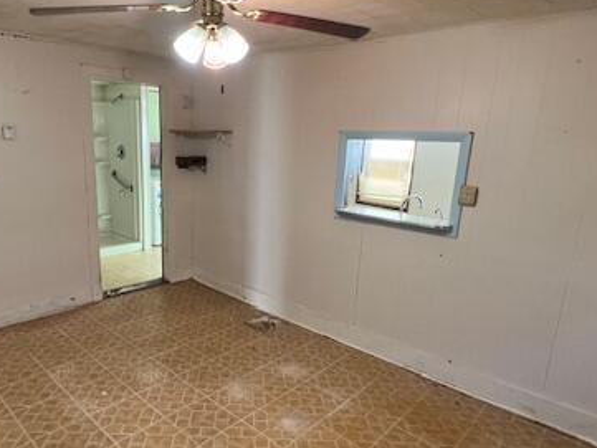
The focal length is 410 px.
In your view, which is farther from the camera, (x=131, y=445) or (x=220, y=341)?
(x=220, y=341)

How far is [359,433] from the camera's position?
216 cm

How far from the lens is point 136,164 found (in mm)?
5198

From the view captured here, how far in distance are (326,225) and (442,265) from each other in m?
0.88

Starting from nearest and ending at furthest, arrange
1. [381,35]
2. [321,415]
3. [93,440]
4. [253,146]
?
[93,440]
[321,415]
[381,35]
[253,146]

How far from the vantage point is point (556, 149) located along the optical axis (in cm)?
233

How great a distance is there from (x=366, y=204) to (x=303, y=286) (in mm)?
835

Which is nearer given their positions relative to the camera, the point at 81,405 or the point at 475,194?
the point at 81,405

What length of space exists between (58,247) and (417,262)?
2.83 meters

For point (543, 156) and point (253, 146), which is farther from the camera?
point (253, 146)

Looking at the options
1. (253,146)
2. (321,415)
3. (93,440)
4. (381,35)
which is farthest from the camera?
(253,146)

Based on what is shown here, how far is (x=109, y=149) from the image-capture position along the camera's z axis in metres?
5.55

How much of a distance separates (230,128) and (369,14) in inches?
69.6

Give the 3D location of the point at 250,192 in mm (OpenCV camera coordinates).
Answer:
(-469, -271, 3631)

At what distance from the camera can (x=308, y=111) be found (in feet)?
10.4

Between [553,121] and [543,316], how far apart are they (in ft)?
3.42

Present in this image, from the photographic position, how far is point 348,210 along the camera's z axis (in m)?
3.08

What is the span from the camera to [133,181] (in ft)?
17.3

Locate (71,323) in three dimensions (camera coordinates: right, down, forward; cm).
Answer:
(-185, 81, 302)

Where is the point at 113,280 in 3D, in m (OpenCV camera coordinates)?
(-2.02, 0.61, 4.09)

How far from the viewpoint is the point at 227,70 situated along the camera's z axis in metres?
3.60

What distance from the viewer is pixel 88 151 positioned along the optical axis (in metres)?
3.29

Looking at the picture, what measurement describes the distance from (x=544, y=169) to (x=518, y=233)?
363 mm
